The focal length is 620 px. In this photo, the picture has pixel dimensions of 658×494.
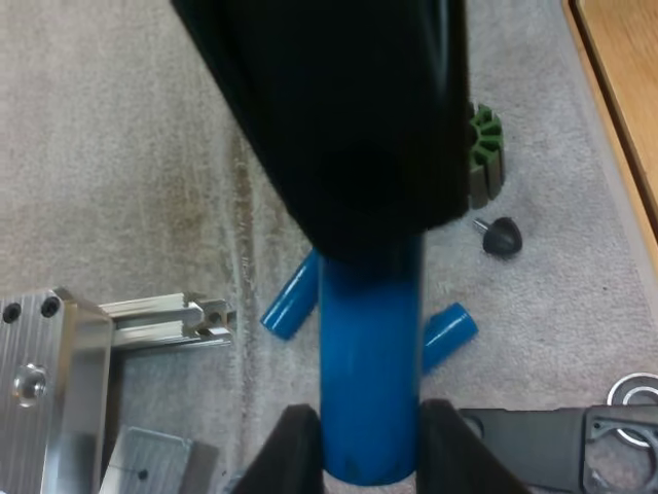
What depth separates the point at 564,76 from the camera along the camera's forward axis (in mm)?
344

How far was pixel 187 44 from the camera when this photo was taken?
42.8 centimetres

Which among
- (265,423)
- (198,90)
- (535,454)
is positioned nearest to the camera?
(535,454)

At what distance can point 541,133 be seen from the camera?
33.6cm

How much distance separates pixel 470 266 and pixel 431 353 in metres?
0.052

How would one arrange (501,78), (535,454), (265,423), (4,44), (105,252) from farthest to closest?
(4,44)
(105,252)
(501,78)
(265,423)
(535,454)

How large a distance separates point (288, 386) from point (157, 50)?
25.7cm

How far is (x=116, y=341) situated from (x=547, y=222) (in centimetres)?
23.0

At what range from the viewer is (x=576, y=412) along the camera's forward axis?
0.878ft

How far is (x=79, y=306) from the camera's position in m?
0.312

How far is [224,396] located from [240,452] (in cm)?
3.0

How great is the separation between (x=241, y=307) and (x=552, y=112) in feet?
0.650

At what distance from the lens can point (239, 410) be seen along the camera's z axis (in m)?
0.322

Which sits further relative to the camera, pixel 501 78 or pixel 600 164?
pixel 501 78

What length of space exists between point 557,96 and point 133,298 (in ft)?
0.863

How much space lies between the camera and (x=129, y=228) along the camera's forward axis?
1.258 ft

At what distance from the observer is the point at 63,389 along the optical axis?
292 millimetres

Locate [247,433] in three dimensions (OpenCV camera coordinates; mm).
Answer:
(-47, 88, 316)

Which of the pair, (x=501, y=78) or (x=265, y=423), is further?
(x=501, y=78)

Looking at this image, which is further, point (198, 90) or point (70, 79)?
point (70, 79)

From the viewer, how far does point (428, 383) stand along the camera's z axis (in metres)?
0.303

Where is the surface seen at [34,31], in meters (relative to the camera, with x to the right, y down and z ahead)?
(-0.232, -0.172, 0.475)

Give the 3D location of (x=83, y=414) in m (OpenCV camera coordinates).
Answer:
(-0.123, 0.074, 0.301)
